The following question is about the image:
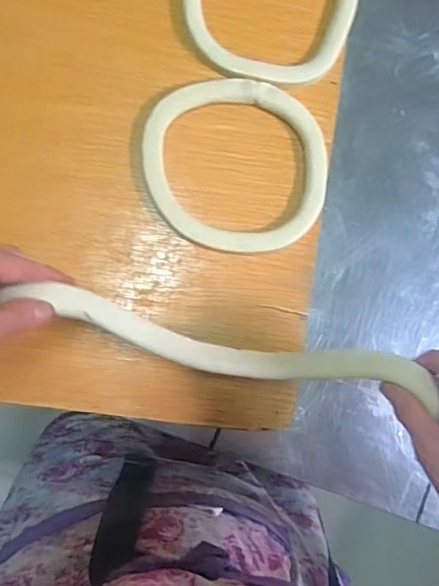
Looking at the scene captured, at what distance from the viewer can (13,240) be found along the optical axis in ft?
1.610

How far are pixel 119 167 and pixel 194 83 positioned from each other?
0.358 feet

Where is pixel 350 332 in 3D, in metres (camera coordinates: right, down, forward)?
(0.135, 0.040, 0.520)

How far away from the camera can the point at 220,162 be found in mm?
515

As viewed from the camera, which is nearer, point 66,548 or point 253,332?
point 66,548

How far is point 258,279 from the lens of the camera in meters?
0.506

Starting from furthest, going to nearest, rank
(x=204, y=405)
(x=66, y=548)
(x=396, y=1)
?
(x=396, y=1) > (x=204, y=405) > (x=66, y=548)

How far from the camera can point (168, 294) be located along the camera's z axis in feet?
1.642

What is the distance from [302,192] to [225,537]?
1.065 feet

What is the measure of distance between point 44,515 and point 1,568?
0.055 metres

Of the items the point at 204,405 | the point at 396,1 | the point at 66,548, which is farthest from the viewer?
the point at 396,1

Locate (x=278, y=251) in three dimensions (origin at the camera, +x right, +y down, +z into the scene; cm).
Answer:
(5.9, -4.1, 50.9)

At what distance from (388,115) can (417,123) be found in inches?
1.28

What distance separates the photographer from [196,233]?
501mm

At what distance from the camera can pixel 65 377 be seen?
1.566 feet

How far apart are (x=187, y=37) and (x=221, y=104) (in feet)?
0.249

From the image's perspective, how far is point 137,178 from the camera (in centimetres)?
50.5

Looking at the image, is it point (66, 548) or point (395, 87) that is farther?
point (395, 87)

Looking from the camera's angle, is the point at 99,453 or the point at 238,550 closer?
the point at 238,550

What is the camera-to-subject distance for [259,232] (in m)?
0.509

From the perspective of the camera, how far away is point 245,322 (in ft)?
1.656

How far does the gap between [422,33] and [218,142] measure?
0.845 ft

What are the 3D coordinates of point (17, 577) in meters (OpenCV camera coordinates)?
(-0.148, 0.208, 0.375)
